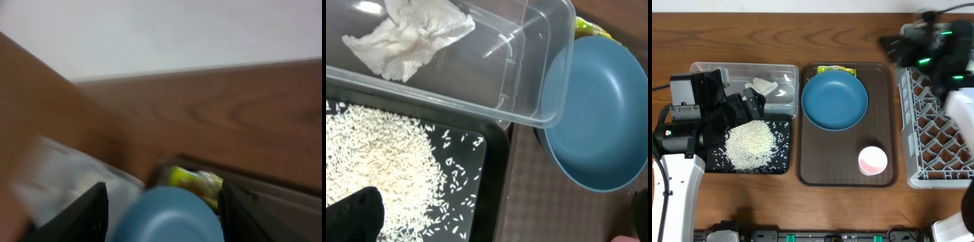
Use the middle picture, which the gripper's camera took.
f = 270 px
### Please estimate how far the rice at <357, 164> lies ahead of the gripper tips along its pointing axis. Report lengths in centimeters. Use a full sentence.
Ignoring sideways offset, the rice at <357, 164> is ahead of the fingertips along the approach axis by 13.6 cm.

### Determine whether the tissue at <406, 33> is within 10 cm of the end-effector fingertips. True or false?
False

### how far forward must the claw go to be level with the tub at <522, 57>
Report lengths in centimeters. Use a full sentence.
Along where the gripper points, the separation between its tips and the tub at <522, 57> is 26.0 cm.

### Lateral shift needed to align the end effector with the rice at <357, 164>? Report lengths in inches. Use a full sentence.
The TCP must translate sideways to align with the rice at <357, 164>, by 5.7 in left.

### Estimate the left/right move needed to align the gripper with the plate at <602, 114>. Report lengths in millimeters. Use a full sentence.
The left/right displacement of the plate at <602, 114> relative to the tool tip is 143 mm right.

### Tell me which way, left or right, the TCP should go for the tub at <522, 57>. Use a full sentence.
The side of the gripper that the tub at <522, 57> is on is the right.

